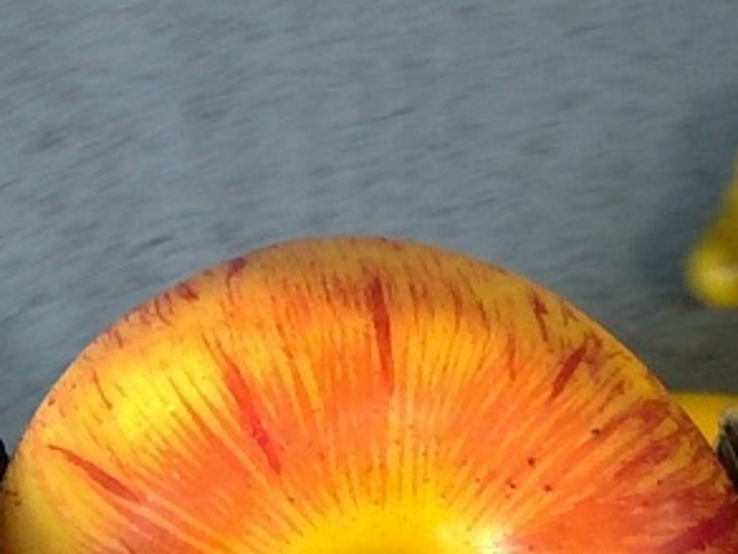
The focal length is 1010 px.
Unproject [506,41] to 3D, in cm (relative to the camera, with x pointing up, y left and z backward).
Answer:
(7.0, -4.0, -30.3)

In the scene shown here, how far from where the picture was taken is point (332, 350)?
8.1cm

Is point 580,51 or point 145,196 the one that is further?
point 580,51

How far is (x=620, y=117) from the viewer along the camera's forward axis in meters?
0.290

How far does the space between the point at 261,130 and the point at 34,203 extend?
2.66 inches

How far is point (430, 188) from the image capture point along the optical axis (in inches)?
10.97

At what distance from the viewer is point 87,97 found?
11.47 inches

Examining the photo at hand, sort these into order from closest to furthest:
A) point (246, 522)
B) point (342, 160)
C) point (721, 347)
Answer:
point (246, 522), point (721, 347), point (342, 160)

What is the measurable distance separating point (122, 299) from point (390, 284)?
188 mm

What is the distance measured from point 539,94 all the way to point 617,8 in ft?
0.136

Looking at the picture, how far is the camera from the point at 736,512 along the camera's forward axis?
8.7 cm

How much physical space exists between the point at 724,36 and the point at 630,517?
255 mm

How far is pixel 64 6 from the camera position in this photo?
1.010ft

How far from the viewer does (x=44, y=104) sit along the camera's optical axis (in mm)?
290

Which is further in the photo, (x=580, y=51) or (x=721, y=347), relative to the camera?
(x=580, y=51)

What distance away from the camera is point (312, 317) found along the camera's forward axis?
0.269 feet

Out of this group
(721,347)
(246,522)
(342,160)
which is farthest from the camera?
(342,160)

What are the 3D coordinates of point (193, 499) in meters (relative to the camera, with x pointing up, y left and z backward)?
(-0.017, 0.014, -0.077)

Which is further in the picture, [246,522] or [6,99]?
[6,99]

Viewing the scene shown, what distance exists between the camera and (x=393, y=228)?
0.893 feet

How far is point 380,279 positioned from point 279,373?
0.041 ft

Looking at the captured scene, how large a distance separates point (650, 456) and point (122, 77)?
0.245 metres

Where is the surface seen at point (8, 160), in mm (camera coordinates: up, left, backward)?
(33, 104, -281)
